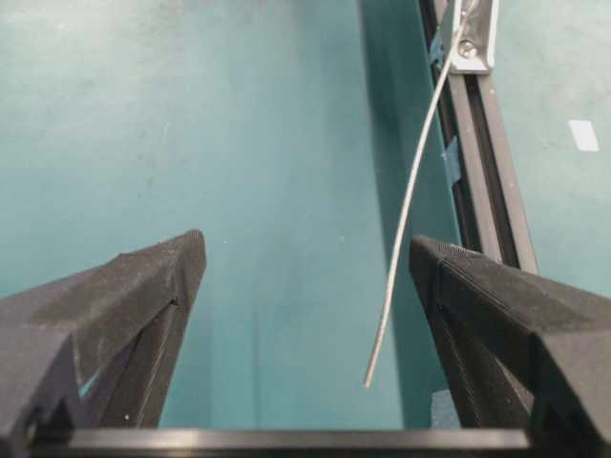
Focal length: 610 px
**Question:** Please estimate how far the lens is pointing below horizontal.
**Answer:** 61°.

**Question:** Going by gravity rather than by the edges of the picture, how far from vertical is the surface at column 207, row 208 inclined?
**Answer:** 90°.

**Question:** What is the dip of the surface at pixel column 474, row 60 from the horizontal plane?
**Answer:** 2°.

